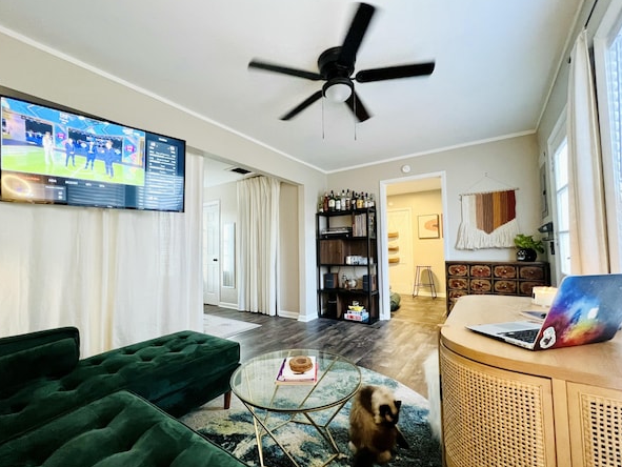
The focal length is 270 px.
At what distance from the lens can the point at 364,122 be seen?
3.16 m

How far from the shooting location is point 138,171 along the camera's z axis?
232 cm

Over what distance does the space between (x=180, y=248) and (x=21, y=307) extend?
4.04 feet

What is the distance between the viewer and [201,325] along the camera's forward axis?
9.80 ft

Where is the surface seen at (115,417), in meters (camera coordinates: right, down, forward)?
(-0.78, 0.73, 1.02)

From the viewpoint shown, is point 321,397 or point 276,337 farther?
point 276,337

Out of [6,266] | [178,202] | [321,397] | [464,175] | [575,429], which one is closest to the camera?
[575,429]

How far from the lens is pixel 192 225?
9.71ft

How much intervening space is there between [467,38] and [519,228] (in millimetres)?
2644

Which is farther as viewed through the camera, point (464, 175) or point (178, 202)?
point (464, 175)

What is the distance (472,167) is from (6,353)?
16.1 feet

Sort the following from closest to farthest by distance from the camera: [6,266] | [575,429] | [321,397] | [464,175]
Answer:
[575,429] < [321,397] < [6,266] < [464,175]

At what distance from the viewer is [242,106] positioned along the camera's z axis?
9.06 ft

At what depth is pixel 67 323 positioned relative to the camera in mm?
2028

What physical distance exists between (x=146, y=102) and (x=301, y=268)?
306cm

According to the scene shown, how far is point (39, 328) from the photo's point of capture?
191cm

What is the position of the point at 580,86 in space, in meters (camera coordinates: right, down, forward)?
(1.46, -0.80, 1.50)

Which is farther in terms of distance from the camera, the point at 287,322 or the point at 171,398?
the point at 287,322

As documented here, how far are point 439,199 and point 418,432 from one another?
560 cm

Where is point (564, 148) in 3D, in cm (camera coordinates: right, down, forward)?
(225, -75, 244)

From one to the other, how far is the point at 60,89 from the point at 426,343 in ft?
14.0

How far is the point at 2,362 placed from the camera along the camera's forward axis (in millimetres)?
1228

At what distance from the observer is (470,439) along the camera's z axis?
2.85 ft
